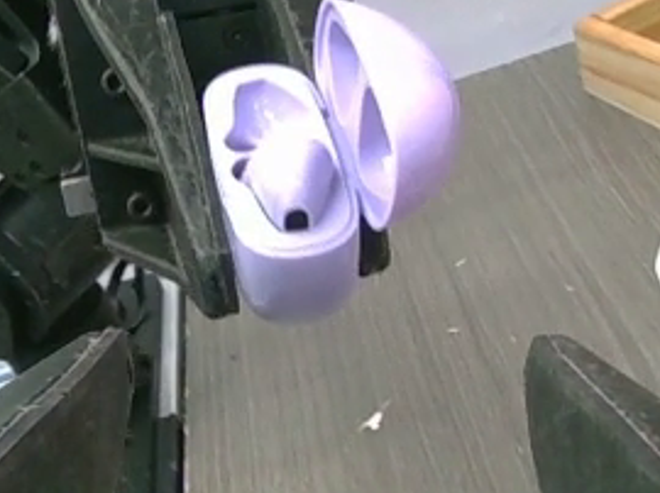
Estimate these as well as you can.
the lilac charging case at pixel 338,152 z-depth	16 centimeters
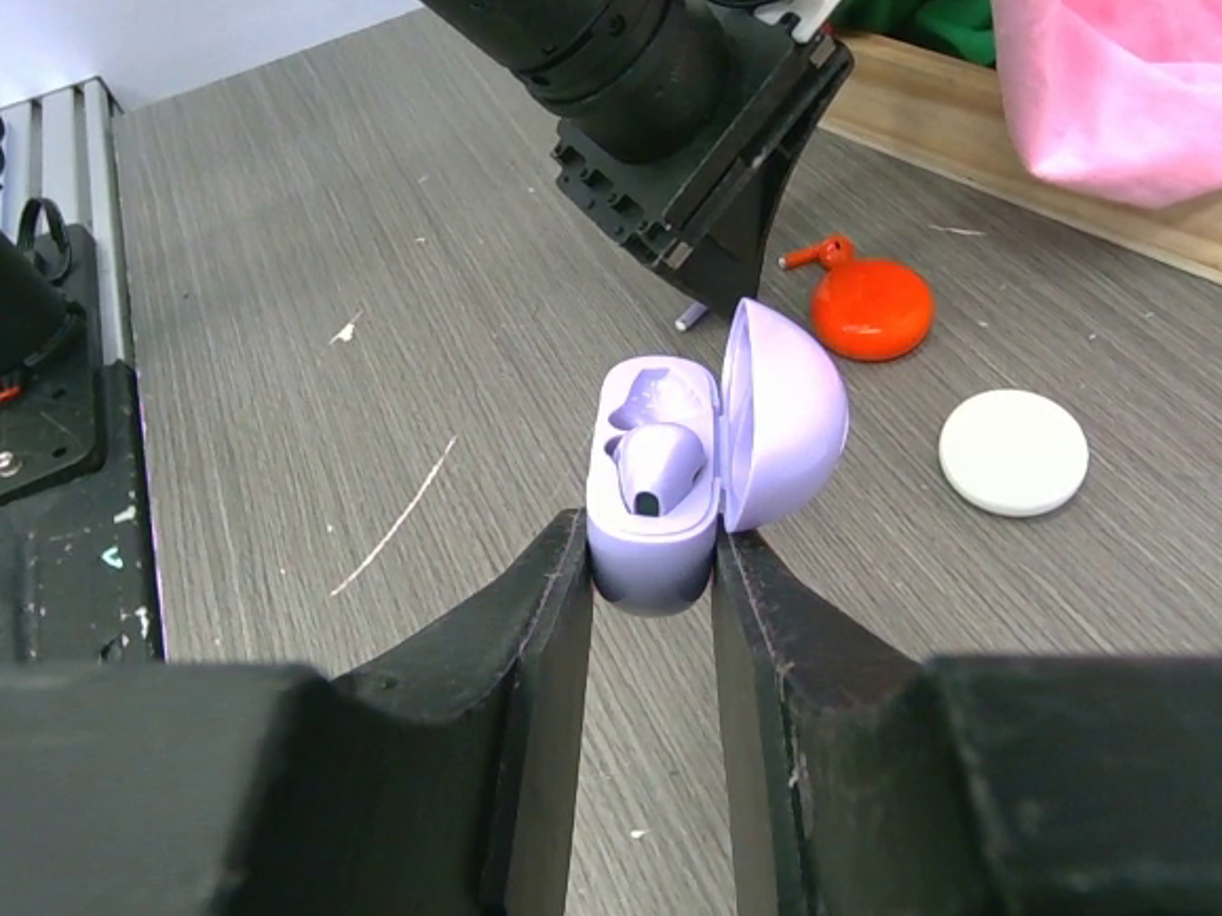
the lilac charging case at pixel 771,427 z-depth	12 centimeters
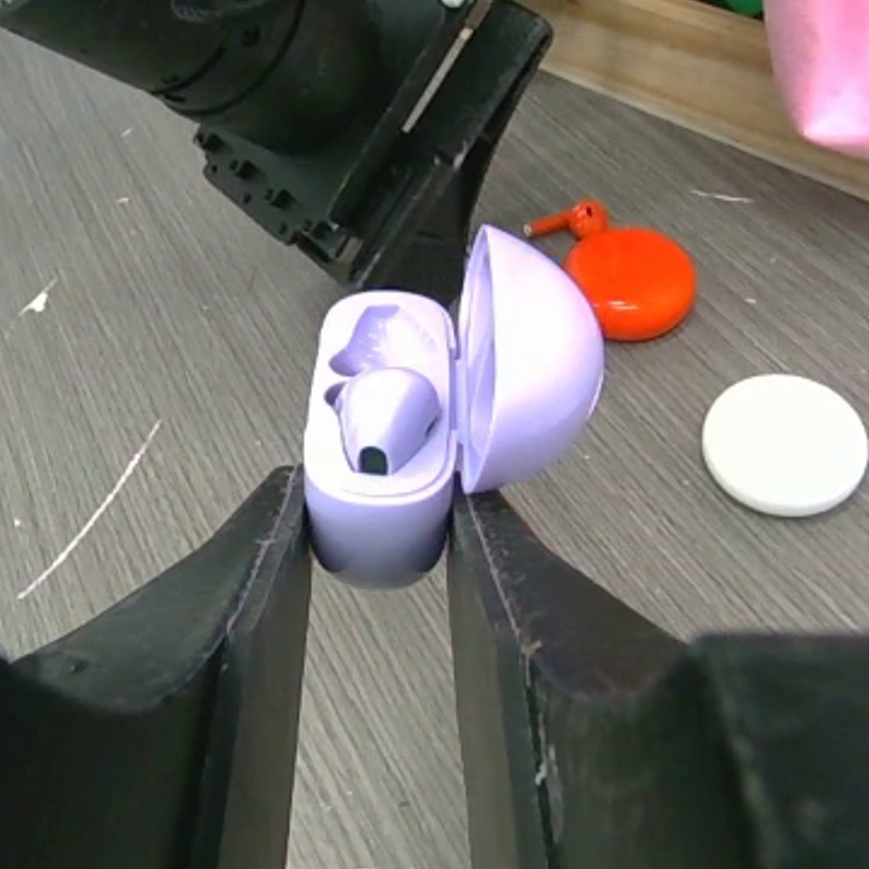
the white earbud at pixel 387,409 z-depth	12 centimeters
